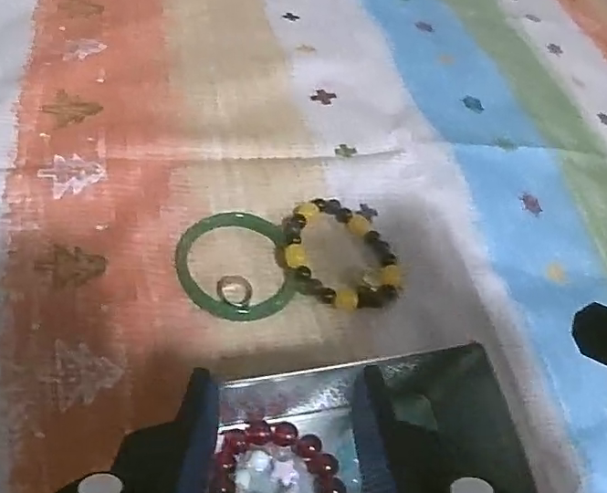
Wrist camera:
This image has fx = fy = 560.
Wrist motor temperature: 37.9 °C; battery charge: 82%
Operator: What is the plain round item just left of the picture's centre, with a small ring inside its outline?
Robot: A green bangle
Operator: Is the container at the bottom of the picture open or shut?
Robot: Open at the top
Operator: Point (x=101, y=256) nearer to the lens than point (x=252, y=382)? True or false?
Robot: false
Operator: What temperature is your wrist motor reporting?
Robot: My wrist motor is reporting 37.9 °C.
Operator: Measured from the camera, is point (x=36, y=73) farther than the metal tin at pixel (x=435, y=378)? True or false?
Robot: true
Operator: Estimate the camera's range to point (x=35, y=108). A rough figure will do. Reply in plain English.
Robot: Approximately 35 cm.
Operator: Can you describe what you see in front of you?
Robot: A green bangle, a small ring and a black and yellow beaded bracelet lie on a cloth with colourful stripes and printed trees. Nearer to you is a metal box holding a red beaded bracelet and some pale pieces, with the dark fingers of your gripper reaching over it.
